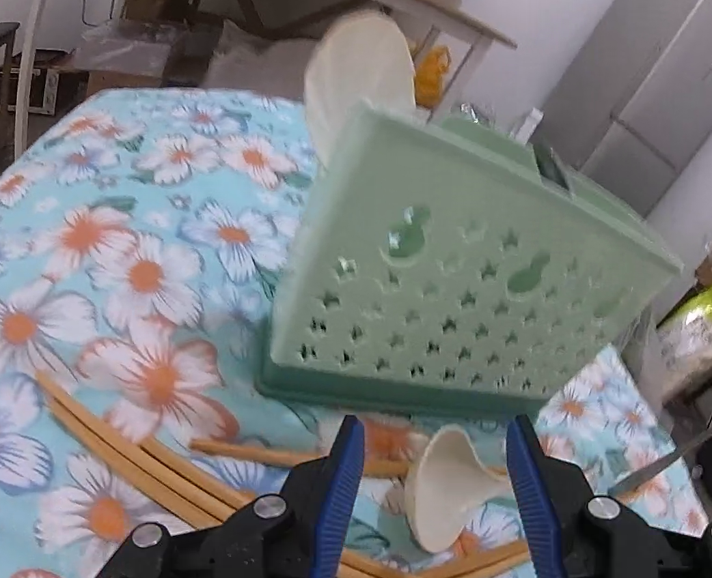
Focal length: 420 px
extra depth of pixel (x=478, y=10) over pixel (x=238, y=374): 155.8 centimeters
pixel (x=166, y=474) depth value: 13.7 centimeters
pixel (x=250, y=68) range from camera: 115.9 centimeters
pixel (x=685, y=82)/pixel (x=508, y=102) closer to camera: Pixel (x=685, y=82)
